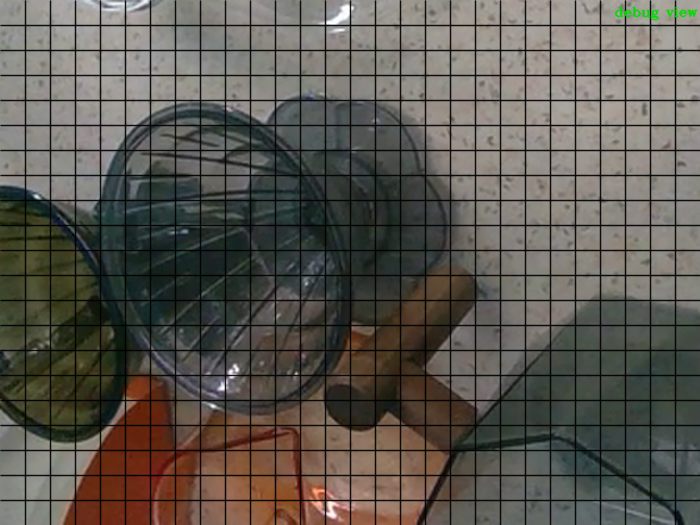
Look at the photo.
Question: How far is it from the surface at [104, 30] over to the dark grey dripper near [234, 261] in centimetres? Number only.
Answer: 14.6

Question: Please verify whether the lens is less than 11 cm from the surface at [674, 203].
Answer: No

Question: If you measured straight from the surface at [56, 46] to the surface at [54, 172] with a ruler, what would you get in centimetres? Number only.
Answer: 6.7

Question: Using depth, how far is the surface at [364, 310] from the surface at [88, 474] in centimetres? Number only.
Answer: 16.5

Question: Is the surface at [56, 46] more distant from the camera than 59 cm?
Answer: No

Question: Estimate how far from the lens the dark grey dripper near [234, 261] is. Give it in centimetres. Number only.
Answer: 32.3

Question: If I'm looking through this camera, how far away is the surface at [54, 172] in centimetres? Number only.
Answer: 43.9

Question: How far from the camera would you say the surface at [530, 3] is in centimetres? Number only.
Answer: 26.8

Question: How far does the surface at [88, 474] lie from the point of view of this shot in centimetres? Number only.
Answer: 40.7

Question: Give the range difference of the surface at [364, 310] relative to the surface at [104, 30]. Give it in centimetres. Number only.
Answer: -5.2

